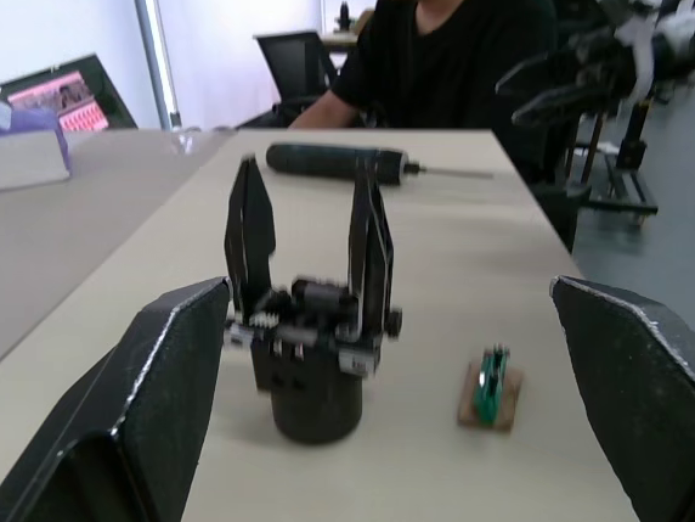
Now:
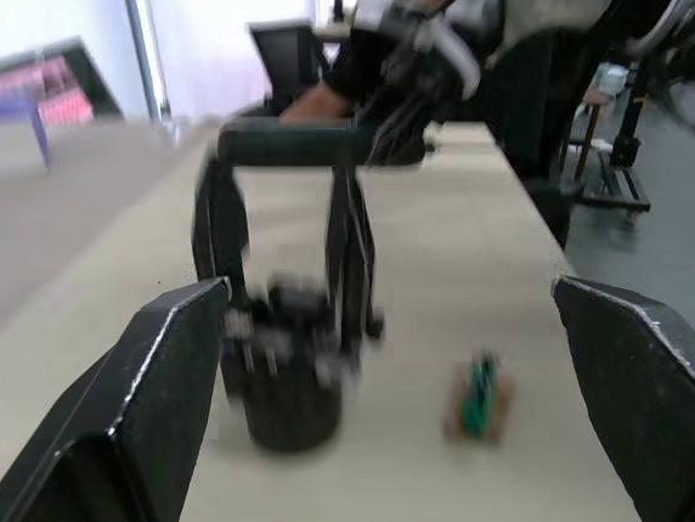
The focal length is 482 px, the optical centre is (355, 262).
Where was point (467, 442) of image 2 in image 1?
[479, 431]
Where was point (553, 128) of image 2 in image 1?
[558, 133]
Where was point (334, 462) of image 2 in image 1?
[354, 451]
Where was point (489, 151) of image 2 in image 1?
[496, 156]
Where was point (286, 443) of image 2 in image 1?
[309, 432]
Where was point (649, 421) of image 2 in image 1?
on the gripper
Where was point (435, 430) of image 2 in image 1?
[449, 420]
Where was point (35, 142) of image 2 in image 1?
[57, 153]
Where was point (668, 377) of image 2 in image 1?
on the gripper
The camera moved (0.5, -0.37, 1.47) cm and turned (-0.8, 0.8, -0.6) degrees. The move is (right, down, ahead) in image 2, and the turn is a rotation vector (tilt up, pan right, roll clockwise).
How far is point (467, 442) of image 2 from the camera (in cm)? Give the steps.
Match in image 1: (479, 431)
Lens distortion: small
With the camera's turn undone = (479, 431) rotated by (0.8, -0.8, 0.6) degrees = (470, 424)
Shift in y = 424 - 442 = -18 px
Pixels from centre = 424 - 262 = 162 px
Depth = (focal length × move down - pixels from centre × move ahead) / shift = (482 × (-0.37) - 162 × 1.47) / (-18) = (-178.34 - 238.14) / (-18) = -416.48 / (-18) = 23.1 cm
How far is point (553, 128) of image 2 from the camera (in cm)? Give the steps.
Match in image 1: (558, 133)
Lens distortion: small
With the camera's turn undone = (558, 133) rotated by (0.8, -0.8, 0.6) degrees = (552, 129)
Shift in x = 552 - 553 = -1 px, too small to triangulate
Depth by eye ≈ 92.5 cm
